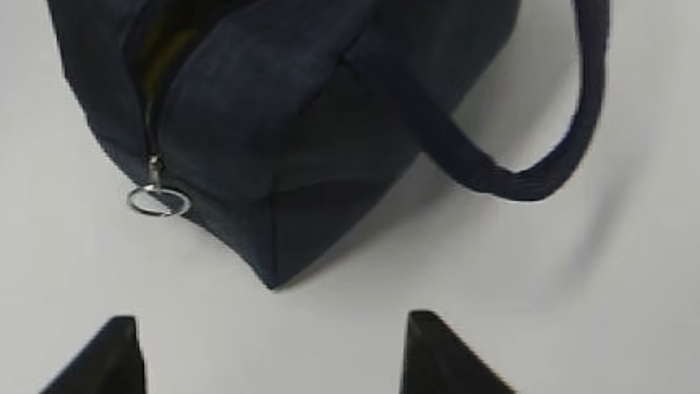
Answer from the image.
Distance from the fingertips to the bag near <289, 51>: one hundred sixty-nine millimetres.
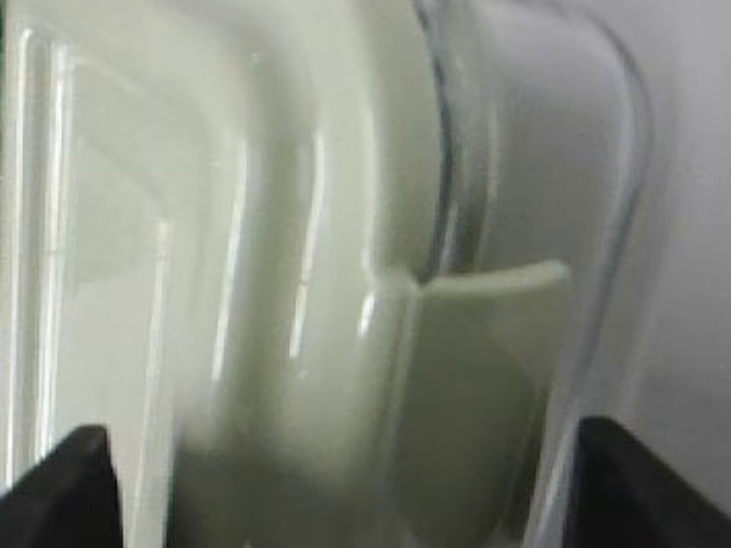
Distance from the fingertips to the box near <302, 319>: thirty-four millimetres.
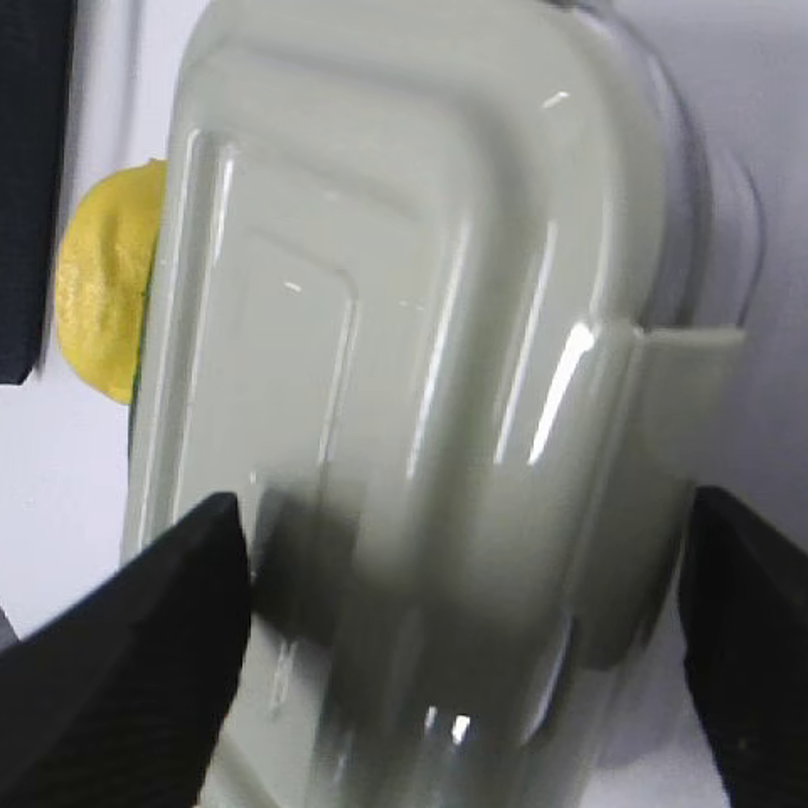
Distance from the fingertips to the lid near <416, 337>: forty-five millimetres.
